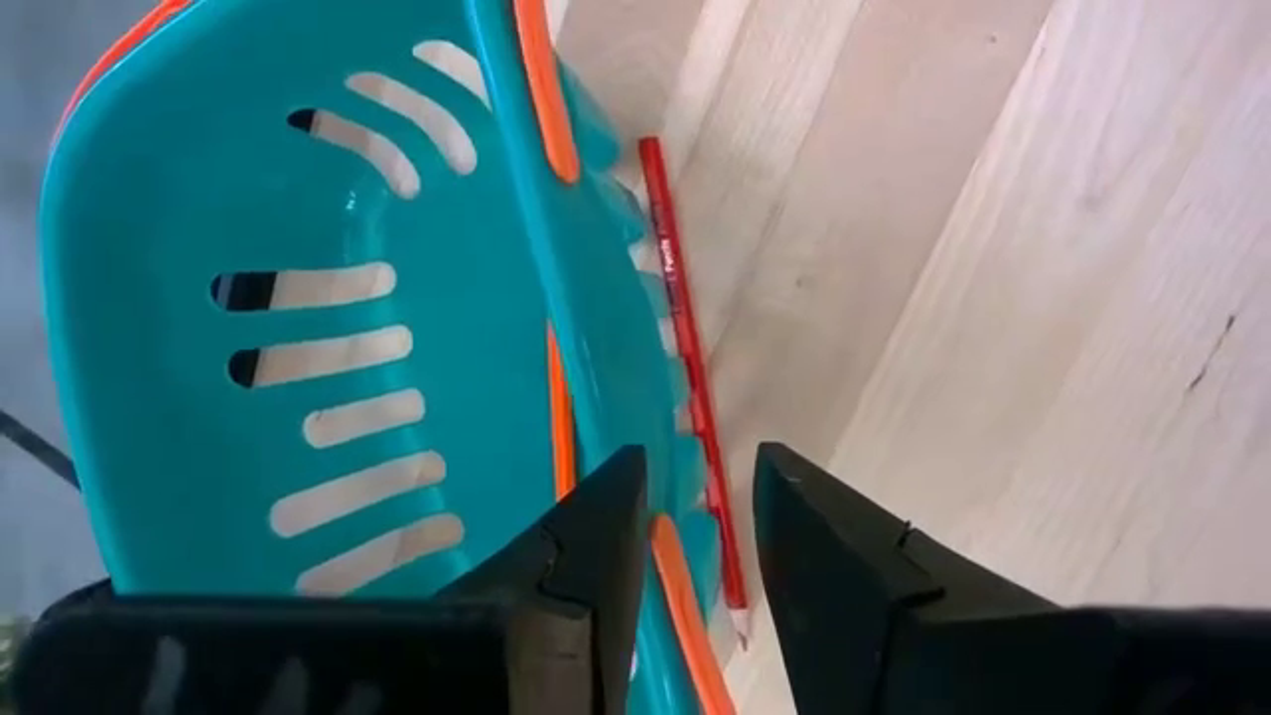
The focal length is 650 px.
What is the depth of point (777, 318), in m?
0.204
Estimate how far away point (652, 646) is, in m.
0.116
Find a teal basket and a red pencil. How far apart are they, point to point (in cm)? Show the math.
Teal basket: pixel (201, 195), depth ≈ 20.4 cm
Red pencil: pixel (650, 147), depth ≈ 21.1 cm
Gap in the image plane ≈ 14.5 cm
Depth gap = 21.1 - 20.4 = 0.7 cm
Distance = √(gap in the image plane² + depth gap²) = √(14.5² + 0.7²) = 14.5 cm
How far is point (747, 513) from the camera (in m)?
0.215
